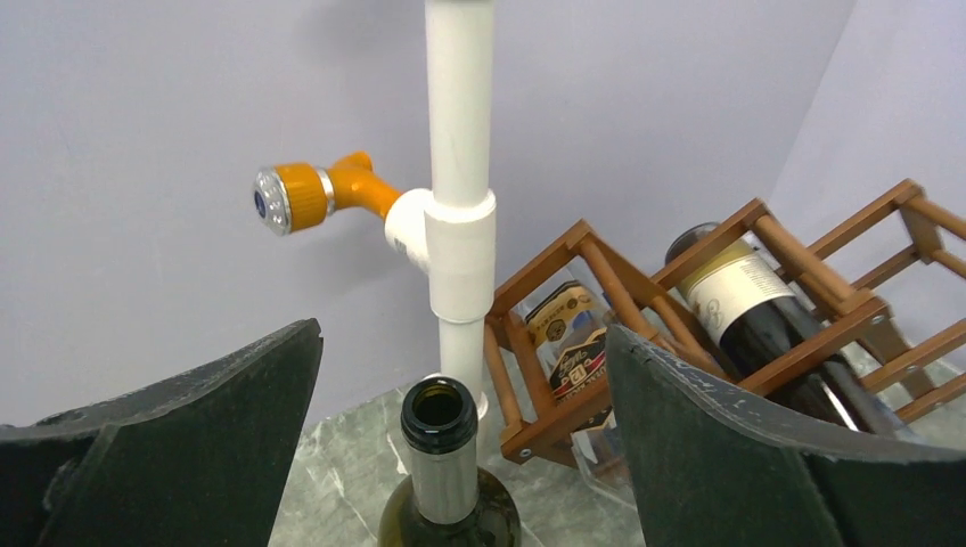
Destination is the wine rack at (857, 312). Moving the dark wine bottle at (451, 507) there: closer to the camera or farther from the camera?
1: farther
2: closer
1: farther
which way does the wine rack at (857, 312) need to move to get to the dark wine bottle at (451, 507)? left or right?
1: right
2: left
2: left
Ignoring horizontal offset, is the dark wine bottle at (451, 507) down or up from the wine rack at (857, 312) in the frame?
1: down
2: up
1: down
